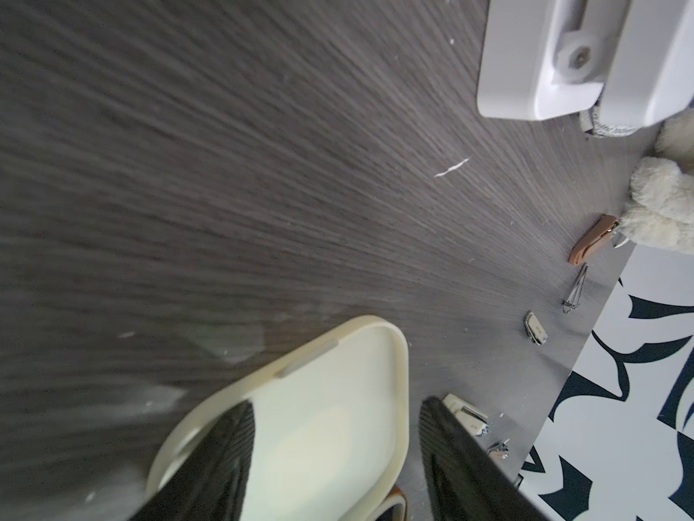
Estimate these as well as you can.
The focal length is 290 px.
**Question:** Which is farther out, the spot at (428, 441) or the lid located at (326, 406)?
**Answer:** The lid located at (326, 406)

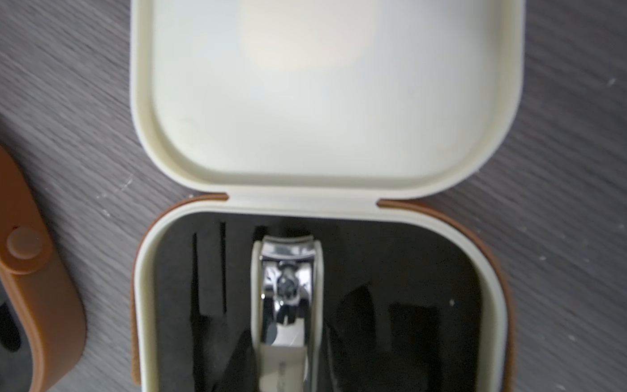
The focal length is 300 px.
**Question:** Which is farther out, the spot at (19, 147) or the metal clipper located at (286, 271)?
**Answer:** The spot at (19, 147)

